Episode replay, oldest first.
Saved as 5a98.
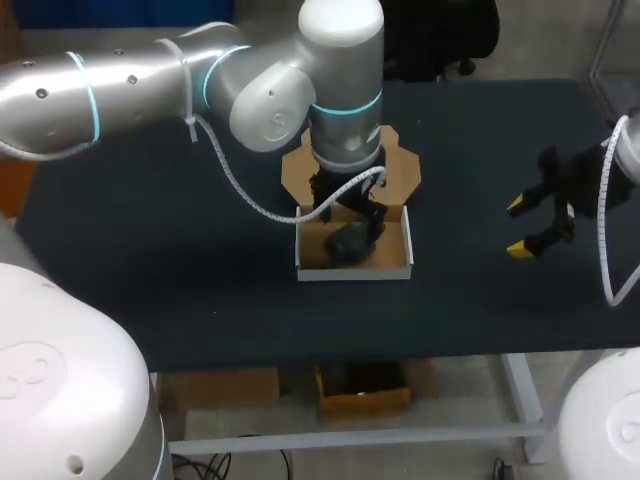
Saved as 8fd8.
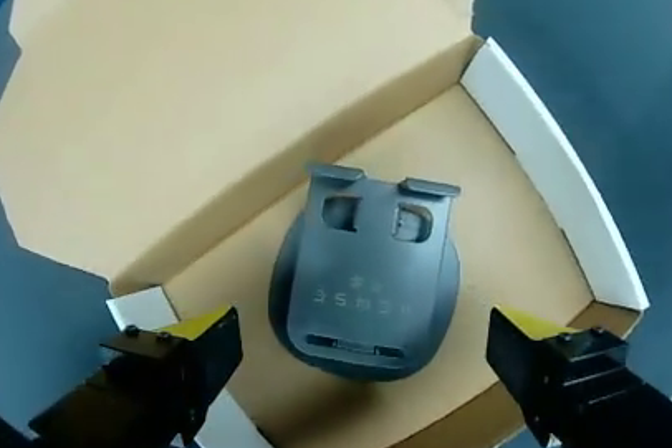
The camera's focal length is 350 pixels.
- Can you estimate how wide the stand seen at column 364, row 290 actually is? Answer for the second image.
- roughly 3.4 inches
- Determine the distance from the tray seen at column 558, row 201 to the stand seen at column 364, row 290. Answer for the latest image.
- 4.1 inches or so.
